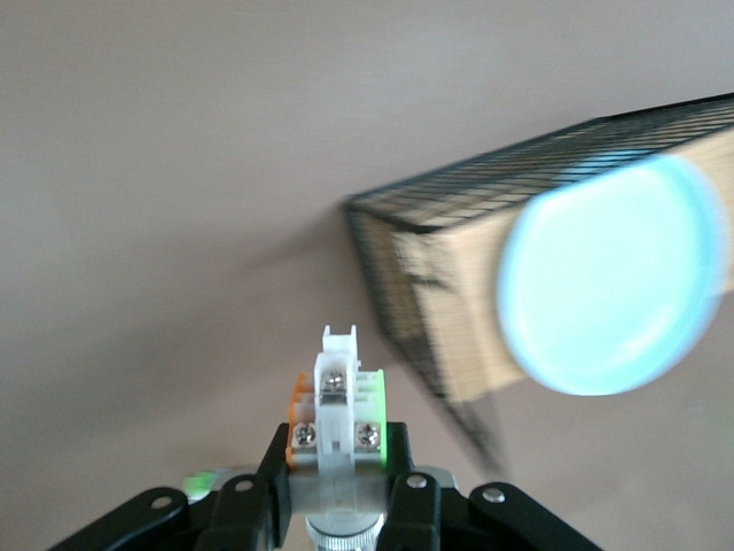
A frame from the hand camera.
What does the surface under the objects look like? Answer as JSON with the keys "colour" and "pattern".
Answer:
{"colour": "greyish beige", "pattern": "plain"}
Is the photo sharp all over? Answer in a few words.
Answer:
No, the background is blurred.
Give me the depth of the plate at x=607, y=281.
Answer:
12.8 inches
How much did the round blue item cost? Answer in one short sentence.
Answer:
The photo can't tell me what it cost.
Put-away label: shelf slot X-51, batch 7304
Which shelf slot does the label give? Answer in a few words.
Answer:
Slot X-51
